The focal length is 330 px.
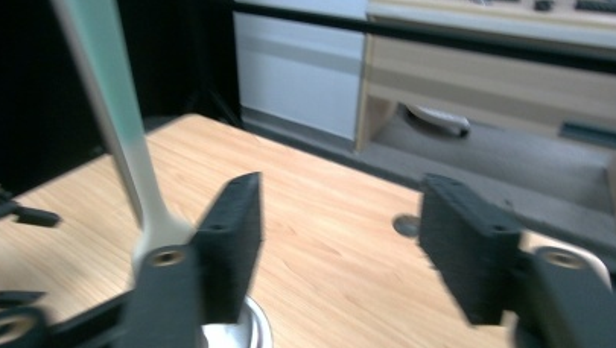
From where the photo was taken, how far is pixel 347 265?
0.430 m

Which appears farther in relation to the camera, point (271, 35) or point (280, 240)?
point (271, 35)

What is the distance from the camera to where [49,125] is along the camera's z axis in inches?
53.43

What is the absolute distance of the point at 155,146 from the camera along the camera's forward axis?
0.652 m

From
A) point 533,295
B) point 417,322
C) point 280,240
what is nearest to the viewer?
point 533,295

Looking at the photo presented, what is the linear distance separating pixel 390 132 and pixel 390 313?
1651 millimetres

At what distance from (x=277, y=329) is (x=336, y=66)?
1.349 metres

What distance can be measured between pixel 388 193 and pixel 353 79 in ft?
3.525

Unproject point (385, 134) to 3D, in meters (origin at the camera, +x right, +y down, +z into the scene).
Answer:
(0.448, -0.229, 1.908)

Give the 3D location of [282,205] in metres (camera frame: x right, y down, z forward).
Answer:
(-0.041, 0.050, 0.521)

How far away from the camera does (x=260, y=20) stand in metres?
1.603

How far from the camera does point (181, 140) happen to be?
670mm

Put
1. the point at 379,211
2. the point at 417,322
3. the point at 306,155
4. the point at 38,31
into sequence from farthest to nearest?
the point at 38,31 > the point at 306,155 > the point at 379,211 > the point at 417,322

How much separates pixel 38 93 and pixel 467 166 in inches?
75.51

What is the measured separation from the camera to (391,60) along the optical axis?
1400mm

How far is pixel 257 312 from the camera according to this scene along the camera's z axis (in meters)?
0.370

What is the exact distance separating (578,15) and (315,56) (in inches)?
38.28

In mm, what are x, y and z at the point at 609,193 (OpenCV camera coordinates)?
(1405, 92, 1511)

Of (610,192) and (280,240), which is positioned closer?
(280,240)

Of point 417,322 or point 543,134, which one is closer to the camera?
point 417,322

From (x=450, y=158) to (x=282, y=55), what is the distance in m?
1.016

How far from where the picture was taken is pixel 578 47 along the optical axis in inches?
39.14

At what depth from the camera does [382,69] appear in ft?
4.724
